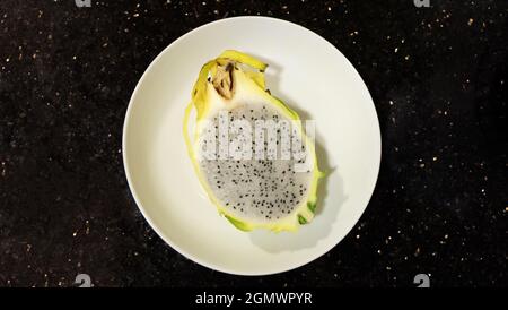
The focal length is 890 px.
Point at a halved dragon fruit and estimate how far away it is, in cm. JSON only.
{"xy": [250, 147], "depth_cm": 58.2}
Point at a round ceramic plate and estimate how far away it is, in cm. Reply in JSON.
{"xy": [290, 83], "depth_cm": 60.8}
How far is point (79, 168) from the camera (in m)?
0.611
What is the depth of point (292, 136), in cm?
58.2
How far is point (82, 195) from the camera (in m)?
0.609
